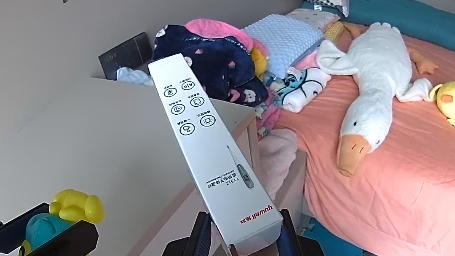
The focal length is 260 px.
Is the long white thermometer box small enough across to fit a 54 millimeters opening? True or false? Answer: True
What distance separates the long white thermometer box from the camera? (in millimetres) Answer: 104 millimeters
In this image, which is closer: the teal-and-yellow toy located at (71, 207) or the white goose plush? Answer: The teal-and-yellow toy
